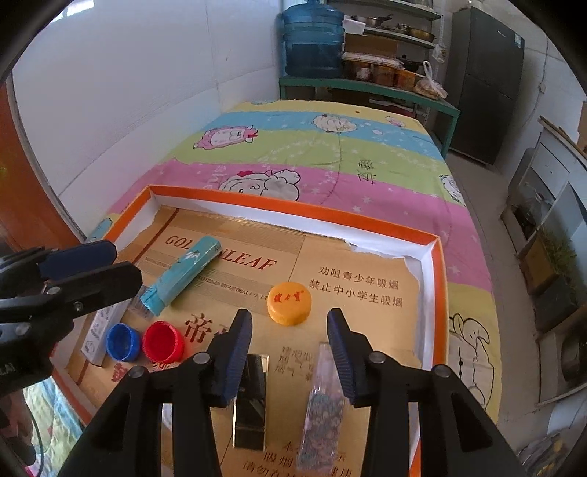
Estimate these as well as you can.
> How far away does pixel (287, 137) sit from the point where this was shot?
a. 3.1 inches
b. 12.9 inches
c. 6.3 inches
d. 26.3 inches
b
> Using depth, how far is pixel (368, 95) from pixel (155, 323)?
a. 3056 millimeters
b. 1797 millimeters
b
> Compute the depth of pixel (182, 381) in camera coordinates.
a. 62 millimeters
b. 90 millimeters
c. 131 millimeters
a
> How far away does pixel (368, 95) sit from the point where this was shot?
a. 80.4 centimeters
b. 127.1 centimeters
b
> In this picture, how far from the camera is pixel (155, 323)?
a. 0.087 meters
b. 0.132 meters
b
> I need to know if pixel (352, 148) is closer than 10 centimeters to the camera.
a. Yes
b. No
b
